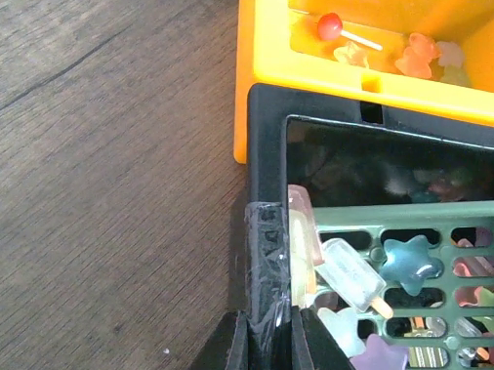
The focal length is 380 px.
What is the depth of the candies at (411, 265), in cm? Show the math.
Physical span ≈ 2.2 cm
Edges: (389, 238), (424, 281)
Span in the image = √((424 − 389)² + (281 − 238)²) = 55 px
Depth = focal length × physical span ÷ span in the image = 380 × 2.2 ÷ 55 = 15.2 cm
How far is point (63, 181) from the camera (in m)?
0.155
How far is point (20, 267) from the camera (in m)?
0.141
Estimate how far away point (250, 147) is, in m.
0.096
